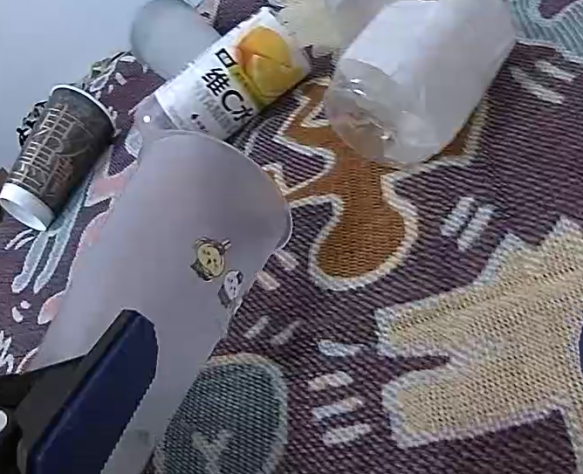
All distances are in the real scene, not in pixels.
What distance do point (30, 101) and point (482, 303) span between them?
245.8 centimetres

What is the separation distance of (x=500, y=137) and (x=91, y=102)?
427 mm

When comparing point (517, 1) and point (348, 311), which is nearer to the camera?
point (348, 311)

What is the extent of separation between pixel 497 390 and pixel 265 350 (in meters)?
0.11

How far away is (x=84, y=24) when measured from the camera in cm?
191.6

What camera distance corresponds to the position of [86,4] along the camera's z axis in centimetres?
184.7

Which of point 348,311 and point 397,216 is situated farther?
point 397,216

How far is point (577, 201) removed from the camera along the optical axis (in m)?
0.20

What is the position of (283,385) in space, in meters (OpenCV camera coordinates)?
(-0.005, 0.066, 0.234)

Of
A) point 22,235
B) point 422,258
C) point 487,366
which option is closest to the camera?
point 487,366

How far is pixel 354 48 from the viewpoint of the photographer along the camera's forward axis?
0.837ft

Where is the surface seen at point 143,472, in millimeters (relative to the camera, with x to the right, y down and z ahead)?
(-77, 120, 247)

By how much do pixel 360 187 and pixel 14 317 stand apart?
346 mm

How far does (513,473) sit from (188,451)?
151 mm

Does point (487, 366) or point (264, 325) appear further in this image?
point (264, 325)

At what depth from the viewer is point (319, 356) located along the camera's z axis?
9.18 inches

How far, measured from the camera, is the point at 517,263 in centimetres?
20.0

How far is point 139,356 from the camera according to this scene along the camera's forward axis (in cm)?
11.4

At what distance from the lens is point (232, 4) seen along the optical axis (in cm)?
56.2

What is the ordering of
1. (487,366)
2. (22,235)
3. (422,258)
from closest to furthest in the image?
(487,366)
(422,258)
(22,235)

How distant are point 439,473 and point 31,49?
233.8 centimetres

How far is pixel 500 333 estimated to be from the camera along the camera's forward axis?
18.7 cm

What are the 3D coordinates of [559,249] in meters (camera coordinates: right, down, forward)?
(0.104, 0.007, 0.191)
